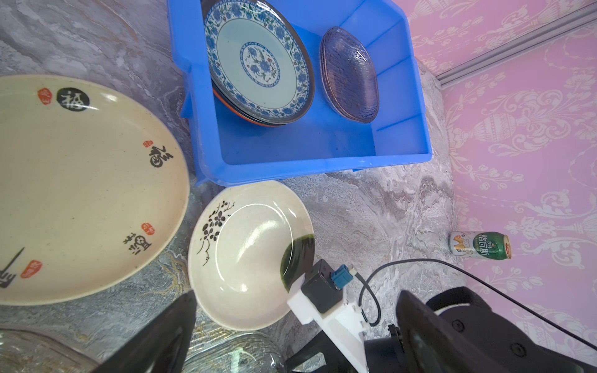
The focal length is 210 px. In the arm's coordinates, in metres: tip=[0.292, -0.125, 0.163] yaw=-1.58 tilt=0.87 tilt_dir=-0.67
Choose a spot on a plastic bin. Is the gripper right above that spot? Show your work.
Plastic bin: pixel (243, 153)
Where the gripper would land: (207, 260)
Error right in the image ≈ 0.034 m
Error up in the image ≈ 0.110 m
Image right, in the arm's axes = (cos(yaw), sin(yaw)) = (cos(-1.58), sin(-1.58)) = (-0.009, -1.000)
Image up, in the arm's axes = (-sin(yaw), cos(yaw)) = (1.000, -0.009)
Move = error right × image right + error up × image up = 0.034 × (-0.009, -1.000) + 0.110 × (1.000, -0.009) = (0.110, -0.035) m
Target = tip + move = (0.292, -0.125) + (0.110, -0.035) = (0.402, -0.160) m
Distance to move = √(0.110² + (-0.035)²) = 0.115 m
Lined up (within 0.02 m)? 0.115 ≥ 0.02, so no
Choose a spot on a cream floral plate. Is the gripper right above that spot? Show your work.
Cream floral plate: pixel (94, 179)
Where the gripper would land: (207, 260)
Error right in the image ≈ -0.091 m
Error up in the image ≈ 0.067 m
Image right, in the arm's axes = (cos(yaw), sin(yaw)) = (cos(-1.58), sin(-1.58)) = (-0.009, -1.000)
Image up, in the arm's axes = (-sin(yaw), cos(yaw)) = (1.000, -0.009)
Move = error right × image right + error up × image up = -0.091 × (-0.009, -1.000) + 0.067 × (1.000, -0.009) = (0.068, 0.090) m
Target = tip + move = (0.292, -0.125) + (0.068, 0.090) = (0.360, -0.035) m
Distance to move = √(0.068² + 0.090²) = 0.113 m
Lined up (within 0.02 m)? 0.113 ≥ 0.02, so no
